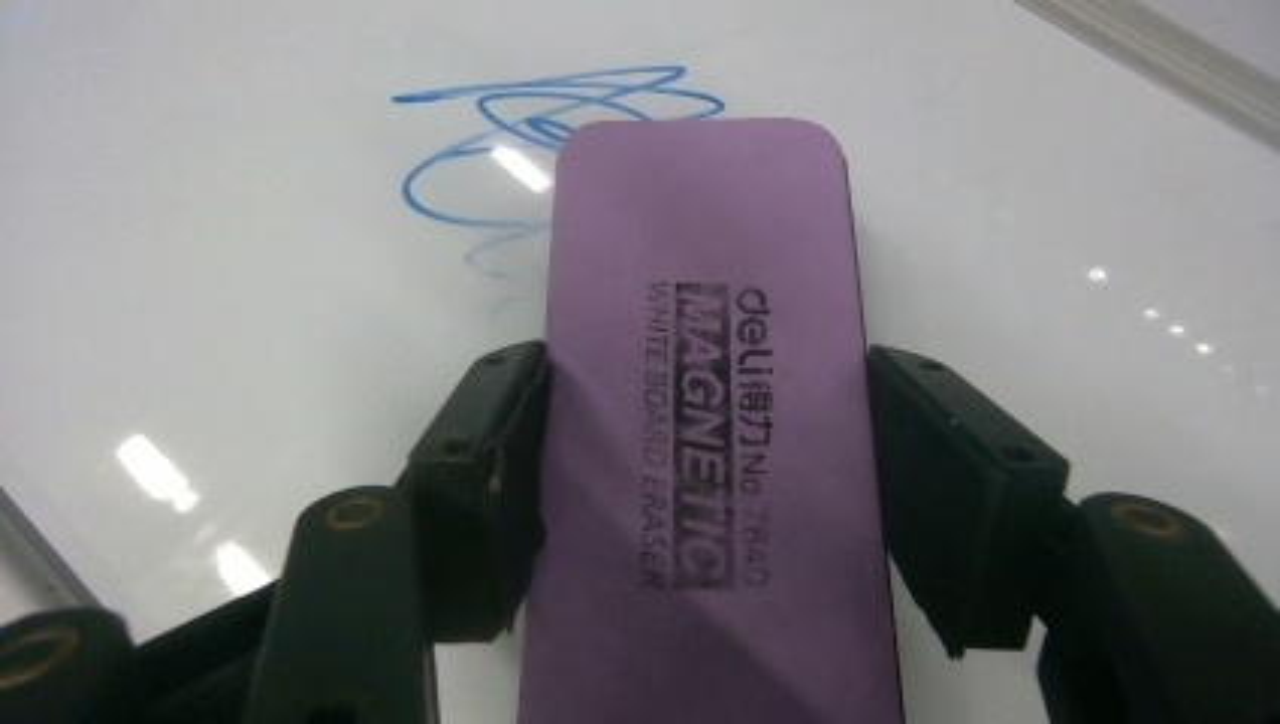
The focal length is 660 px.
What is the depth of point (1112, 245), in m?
0.142
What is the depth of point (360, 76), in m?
0.153
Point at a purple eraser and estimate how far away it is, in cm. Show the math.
Position in the image: (707, 616)
Edge pixels: (550, 422), (867, 422)
Size in the image = 867 - 550 = 317 px
Actual size ≈ 4.2 cm
Depth = focal length * actual size / size in the image = 660 * 4.2 / 317 = 8.7 cm
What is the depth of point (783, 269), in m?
0.093
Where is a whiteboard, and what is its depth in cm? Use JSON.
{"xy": [252, 309], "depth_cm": 13.3}
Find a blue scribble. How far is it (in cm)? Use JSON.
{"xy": [611, 95], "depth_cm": 15.2}
